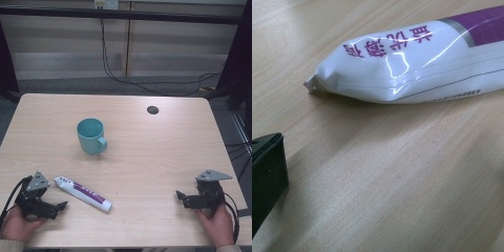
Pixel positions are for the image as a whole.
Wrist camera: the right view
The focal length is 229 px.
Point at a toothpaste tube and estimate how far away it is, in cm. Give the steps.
Pixel: (460, 58)
Endpoints: (445, 18), (462, 96)
Apparent size = sqrt((462 - 445)**2 + (96 - 18)**2) = 80 px
Real size ~ 3.5 cm
Depth = focal length * real size / apparent size = 229 * 3.5 / 80 = 10.0 cm
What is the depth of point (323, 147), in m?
0.105
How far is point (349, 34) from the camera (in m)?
0.138
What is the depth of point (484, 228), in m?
0.089
